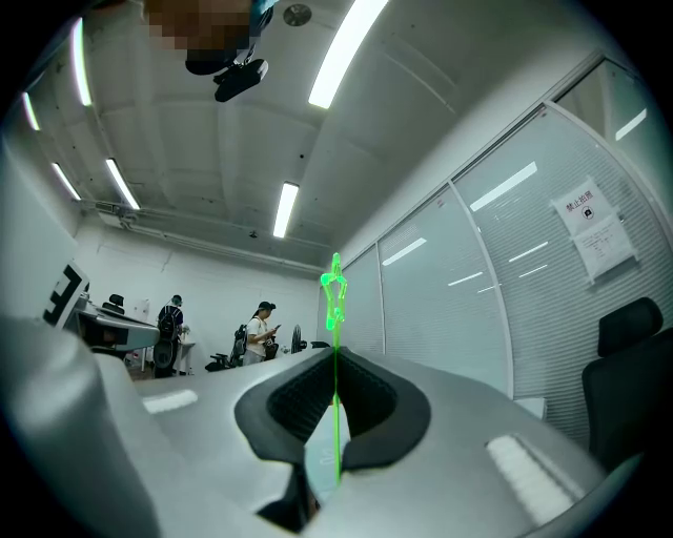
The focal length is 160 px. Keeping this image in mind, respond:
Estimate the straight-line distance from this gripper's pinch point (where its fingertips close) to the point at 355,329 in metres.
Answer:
2.171

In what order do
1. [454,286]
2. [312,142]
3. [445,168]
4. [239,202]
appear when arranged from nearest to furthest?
[454,286], [445,168], [312,142], [239,202]

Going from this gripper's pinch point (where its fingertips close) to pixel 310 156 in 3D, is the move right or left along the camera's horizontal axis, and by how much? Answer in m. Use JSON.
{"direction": "left", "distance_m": 0.389}

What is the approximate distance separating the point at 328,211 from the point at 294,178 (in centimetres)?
101.4

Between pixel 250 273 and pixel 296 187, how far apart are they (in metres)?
2.695

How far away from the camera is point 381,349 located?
156.3cm

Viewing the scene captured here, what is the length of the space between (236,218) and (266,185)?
1.419 m

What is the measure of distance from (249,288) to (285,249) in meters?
1.371

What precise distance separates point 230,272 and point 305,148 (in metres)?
3.193

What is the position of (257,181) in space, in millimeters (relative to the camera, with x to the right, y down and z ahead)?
(-1570, -1714, 2743)

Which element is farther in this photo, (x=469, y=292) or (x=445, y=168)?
(x=445, y=168)

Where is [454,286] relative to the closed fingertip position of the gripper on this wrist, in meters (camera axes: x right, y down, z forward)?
(0.887, 0.087, 0.915)

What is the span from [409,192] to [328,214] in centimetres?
210.7

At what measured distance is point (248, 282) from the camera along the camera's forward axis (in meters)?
3.593

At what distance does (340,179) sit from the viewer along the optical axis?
2655mm

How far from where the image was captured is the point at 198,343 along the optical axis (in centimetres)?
260.1

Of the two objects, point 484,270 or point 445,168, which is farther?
point 445,168

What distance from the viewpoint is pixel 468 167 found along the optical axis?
994 mm

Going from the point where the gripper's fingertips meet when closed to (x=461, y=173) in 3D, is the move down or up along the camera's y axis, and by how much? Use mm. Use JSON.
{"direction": "up", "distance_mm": 876}

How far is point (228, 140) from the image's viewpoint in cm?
189.4

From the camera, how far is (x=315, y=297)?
4.087 metres

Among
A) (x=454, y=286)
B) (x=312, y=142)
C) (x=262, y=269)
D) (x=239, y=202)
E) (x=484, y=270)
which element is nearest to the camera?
(x=484, y=270)

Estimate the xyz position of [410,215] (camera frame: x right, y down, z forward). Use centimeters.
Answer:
(81.4, -56.7, 160.9)

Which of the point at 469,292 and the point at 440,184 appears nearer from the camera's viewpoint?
the point at 469,292

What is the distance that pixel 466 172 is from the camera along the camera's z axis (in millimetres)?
1025

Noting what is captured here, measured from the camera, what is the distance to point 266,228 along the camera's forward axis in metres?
4.073

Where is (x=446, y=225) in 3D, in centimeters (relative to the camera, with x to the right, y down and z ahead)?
(94.0, -36.1, 118.2)
